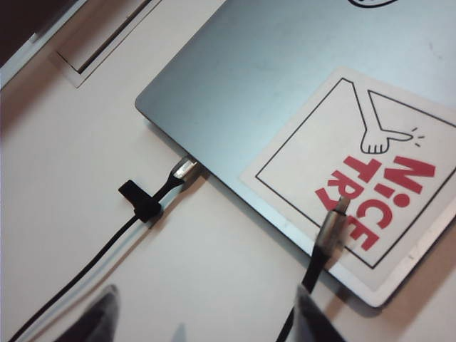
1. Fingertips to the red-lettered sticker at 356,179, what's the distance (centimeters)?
9.9 centimeters.
